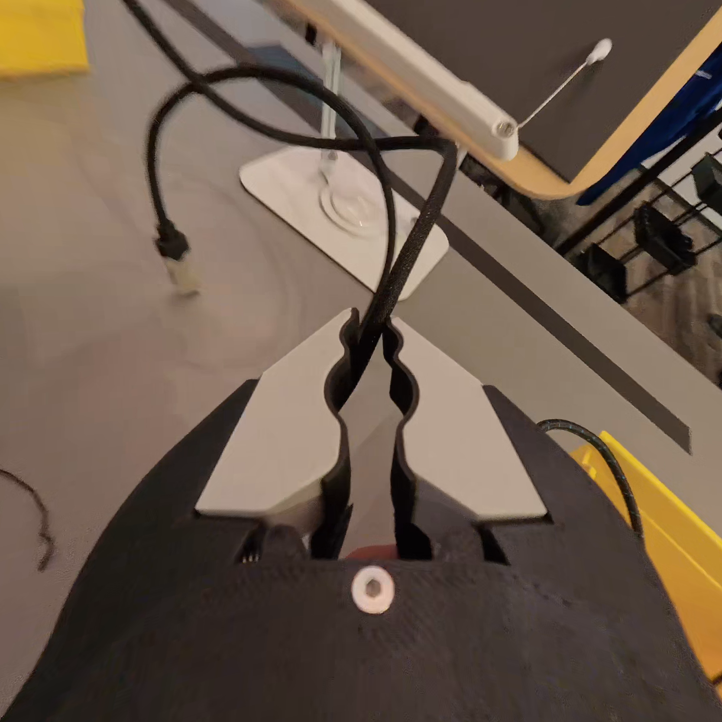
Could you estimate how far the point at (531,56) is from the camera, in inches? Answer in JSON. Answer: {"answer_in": 9.4}
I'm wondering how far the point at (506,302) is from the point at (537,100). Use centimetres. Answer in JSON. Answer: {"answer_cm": 23.4}
